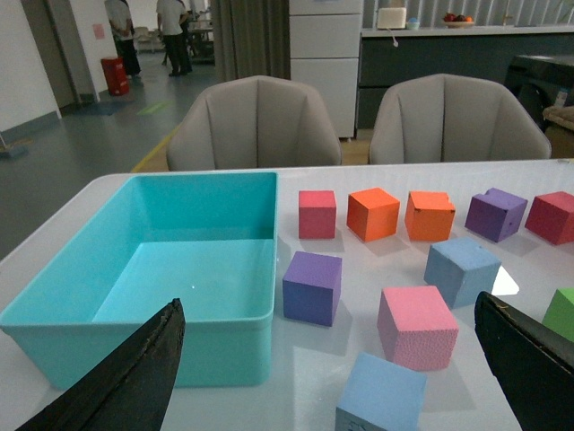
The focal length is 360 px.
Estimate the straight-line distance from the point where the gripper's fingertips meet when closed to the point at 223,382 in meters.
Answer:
0.294

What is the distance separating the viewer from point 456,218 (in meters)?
0.639

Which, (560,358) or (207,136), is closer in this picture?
(560,358)

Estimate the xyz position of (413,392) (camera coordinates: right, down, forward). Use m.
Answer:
(0.101, 0.137, 0.284)

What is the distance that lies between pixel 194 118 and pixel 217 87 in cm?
12.3

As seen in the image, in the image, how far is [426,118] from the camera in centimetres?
102.0

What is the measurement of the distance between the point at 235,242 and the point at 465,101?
825 millimetres

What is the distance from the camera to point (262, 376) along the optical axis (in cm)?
35.0

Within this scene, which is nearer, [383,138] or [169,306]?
[169,306]

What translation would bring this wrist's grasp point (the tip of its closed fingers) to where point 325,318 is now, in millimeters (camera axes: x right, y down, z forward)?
(36, 92, 316)

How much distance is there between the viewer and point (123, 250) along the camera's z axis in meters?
0.529

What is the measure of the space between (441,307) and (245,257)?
0.958ft

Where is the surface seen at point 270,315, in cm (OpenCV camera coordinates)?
(-1.4, 8.1, 30.6)

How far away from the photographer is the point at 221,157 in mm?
1041

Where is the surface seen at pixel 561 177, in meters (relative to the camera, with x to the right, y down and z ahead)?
(0.609, -0.096, 0.784)

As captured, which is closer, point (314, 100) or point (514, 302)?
point (514, 302)

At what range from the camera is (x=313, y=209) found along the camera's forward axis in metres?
0.561

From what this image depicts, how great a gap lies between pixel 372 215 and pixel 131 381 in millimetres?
510

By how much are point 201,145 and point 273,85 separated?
26.7 cm

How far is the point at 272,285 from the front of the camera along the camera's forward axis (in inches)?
13.21

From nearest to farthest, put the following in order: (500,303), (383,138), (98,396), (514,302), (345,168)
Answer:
(98,396) < (500,303) < (514,302) < (345,168) < (383,138)

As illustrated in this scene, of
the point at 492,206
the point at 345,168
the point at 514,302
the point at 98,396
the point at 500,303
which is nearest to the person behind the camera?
the point at 98,396

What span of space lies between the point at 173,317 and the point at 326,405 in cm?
30.2

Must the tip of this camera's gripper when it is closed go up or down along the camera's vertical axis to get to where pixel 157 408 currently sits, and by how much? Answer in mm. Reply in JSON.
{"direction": "down", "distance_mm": 23}

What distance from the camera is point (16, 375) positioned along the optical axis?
38.0 cm

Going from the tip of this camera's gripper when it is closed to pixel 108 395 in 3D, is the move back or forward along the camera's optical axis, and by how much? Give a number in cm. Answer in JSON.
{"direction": "back", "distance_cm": 3.6}

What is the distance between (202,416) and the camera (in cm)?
33.6
